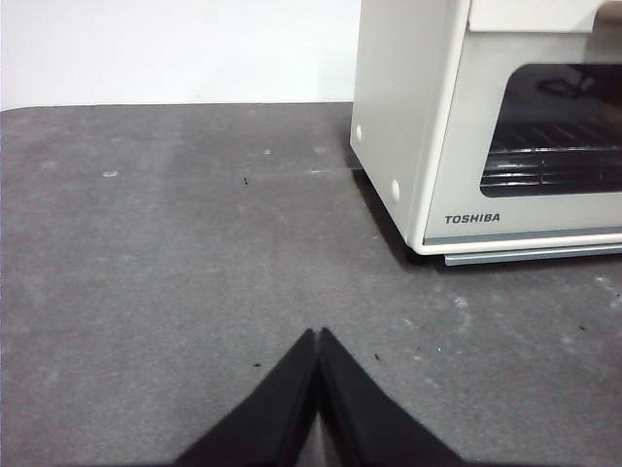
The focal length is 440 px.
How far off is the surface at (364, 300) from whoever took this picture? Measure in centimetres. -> around 31.5 centimetres
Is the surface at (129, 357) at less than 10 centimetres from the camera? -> no
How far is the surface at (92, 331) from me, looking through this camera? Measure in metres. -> around 0.280 metres
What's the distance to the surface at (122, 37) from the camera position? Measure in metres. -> around 0.610 metres
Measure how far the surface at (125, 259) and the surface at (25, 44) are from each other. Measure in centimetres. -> around 44.6 centimetres
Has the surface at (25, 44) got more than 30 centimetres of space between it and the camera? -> yes
